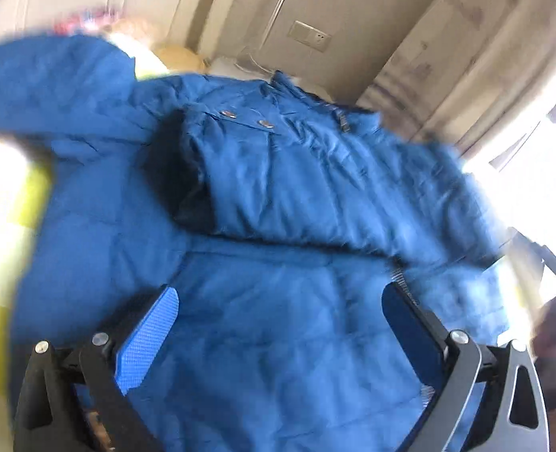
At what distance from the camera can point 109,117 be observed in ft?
0.45

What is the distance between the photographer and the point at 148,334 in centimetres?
7.8

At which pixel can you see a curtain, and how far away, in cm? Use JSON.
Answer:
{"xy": [461, 62], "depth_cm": 50.6}

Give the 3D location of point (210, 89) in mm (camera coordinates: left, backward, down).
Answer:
(75, -237, -151)

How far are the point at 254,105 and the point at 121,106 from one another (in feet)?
0.48

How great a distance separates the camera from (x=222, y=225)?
12.3cm

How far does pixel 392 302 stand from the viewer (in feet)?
0.33

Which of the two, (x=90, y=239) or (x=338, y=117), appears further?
(x=338, y=117)

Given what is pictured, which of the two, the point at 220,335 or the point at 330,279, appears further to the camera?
the point at 330,279

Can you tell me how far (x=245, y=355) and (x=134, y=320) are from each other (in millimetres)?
52

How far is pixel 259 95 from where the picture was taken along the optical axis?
273 millimetres

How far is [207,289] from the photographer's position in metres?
0.12

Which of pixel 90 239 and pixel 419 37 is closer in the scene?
pixel 90 239

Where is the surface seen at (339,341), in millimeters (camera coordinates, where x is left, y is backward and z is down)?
(-34, -125, 65)

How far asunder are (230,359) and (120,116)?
0.18 metres

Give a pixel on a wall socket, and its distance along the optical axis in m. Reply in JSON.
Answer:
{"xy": [308, 36], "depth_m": 0.779}

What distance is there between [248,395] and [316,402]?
0.03 meters

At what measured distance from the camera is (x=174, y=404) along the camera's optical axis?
0.08m

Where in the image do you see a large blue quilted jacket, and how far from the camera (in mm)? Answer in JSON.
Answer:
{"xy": [266, 314], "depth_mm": 121}

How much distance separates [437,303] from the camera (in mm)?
172
